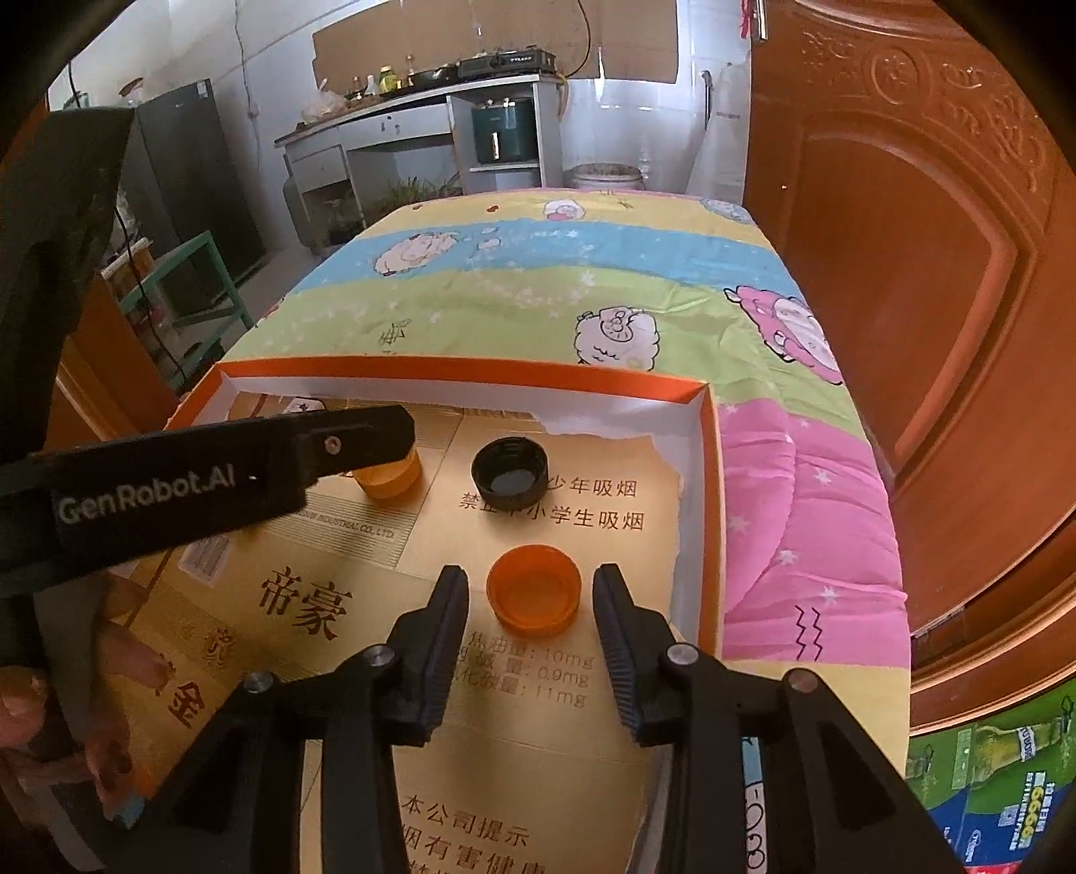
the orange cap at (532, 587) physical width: 3.1 centimeters
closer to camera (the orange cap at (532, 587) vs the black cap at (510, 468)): the orange cap
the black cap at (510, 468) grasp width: 3.0 centimeters
